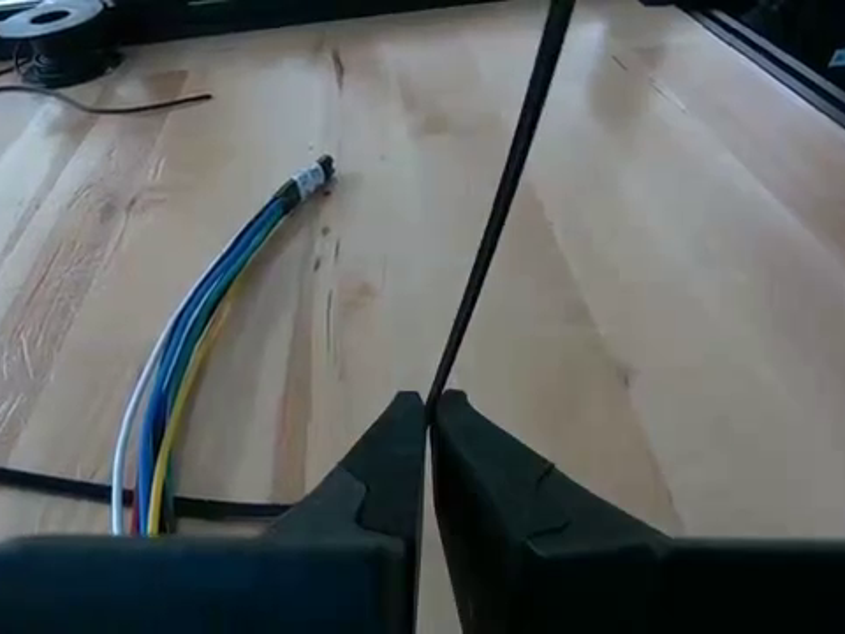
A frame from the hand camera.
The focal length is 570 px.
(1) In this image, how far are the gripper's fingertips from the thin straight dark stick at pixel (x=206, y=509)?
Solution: It's 68 millimeters.
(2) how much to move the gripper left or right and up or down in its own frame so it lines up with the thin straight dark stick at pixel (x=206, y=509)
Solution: The gripper should go 51 millimeters to the left and 39 millimeters down.
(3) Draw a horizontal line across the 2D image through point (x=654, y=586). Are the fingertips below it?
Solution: No.
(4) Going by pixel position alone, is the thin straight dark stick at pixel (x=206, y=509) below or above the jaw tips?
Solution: In the 2D image, the thin straight dark stick at pixel (x=206, y=509) is below the jaw tips.
